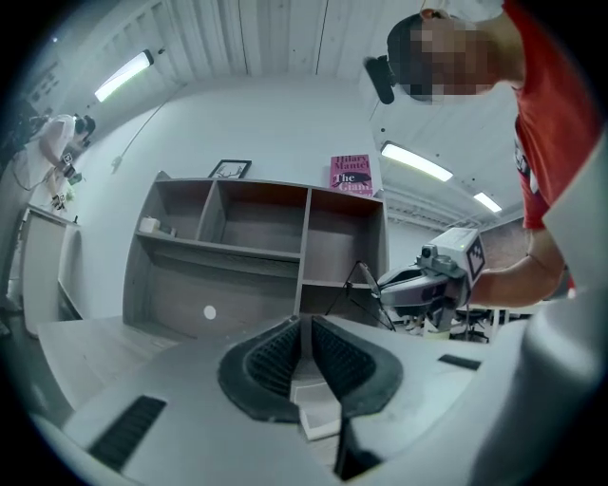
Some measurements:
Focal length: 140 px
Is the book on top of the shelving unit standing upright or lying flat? Standing upright
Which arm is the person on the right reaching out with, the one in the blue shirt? The shirt is red, not blue
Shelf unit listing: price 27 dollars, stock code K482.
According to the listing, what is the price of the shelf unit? The shelf unit is priced at 27 dollars.
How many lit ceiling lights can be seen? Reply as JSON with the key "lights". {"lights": 3}
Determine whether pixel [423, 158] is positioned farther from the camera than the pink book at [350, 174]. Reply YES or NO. YES
